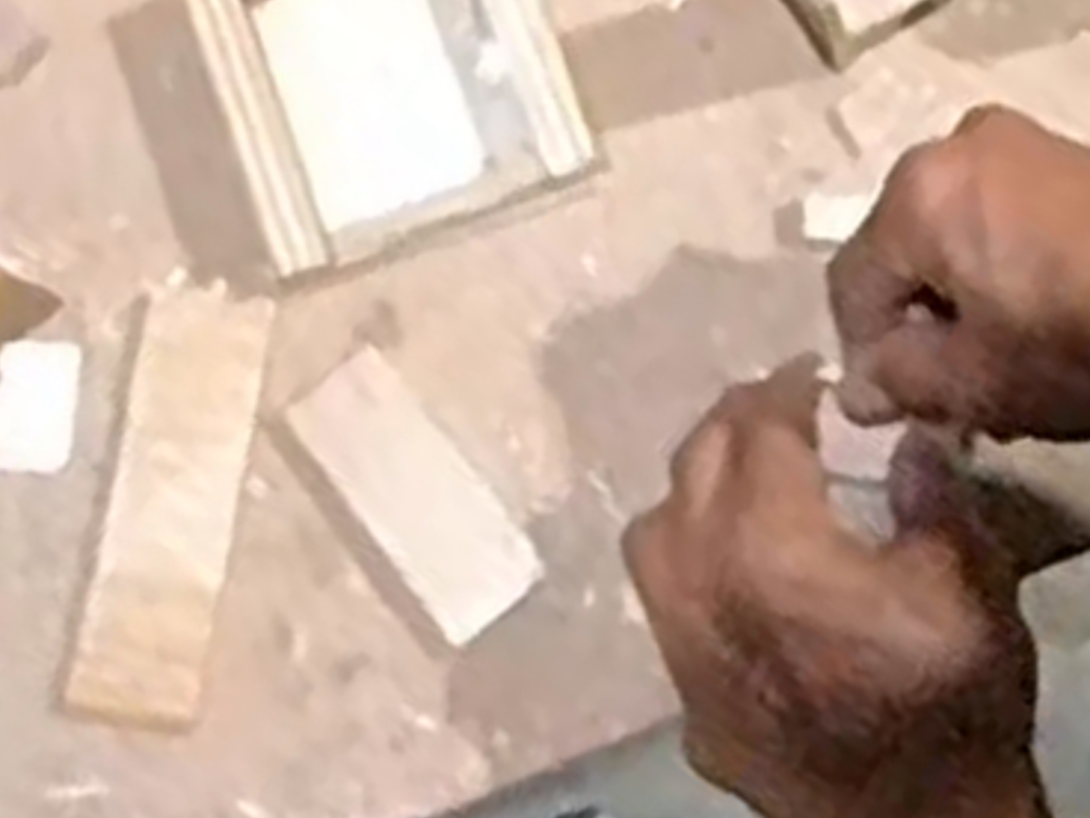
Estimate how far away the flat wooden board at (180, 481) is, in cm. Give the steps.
Edge pixels: (215, 284), (126, 725)
Physical span ≈ 12.8 cm
Span in pixels = √((215 − 126)² + (725 − 284)²) = 450 px
Focal length ≈ 2270 px
Distance from the camera = focal length × physical span ÷ span in pixels = 2270 × 12.8 ÷ 450 = 64.6 cm
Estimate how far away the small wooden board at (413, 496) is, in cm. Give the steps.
Edge pixels: (327, 374), (506, 613)
Physical span ≈ 8.4 cm
Span in pixels = √((506 − 327)² + (613 − 374)²) = 299 px
Distance from the camera = focal length × physical span ÷ span in pixels = 2270 × 8.4 ÷ 299 = 63.8 cm
